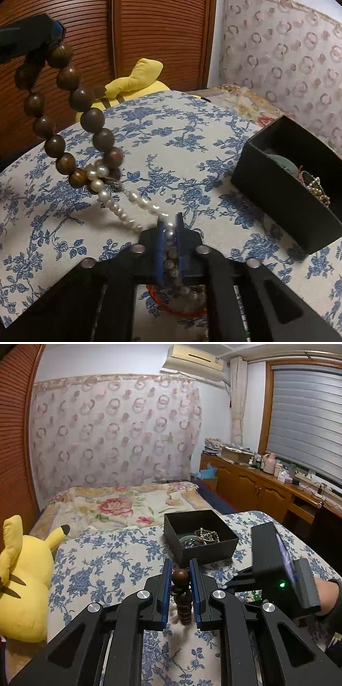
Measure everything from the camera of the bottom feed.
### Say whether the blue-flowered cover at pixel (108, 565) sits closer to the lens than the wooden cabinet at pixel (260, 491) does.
Yes.

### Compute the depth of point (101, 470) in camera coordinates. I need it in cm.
190.7 cm.

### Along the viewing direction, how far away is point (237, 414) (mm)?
1840 mm.

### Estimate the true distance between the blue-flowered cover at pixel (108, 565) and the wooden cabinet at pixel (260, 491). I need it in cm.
160.8 cm.

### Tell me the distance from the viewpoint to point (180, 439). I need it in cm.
208.6 cm.

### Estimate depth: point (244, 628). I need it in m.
0.049 m.

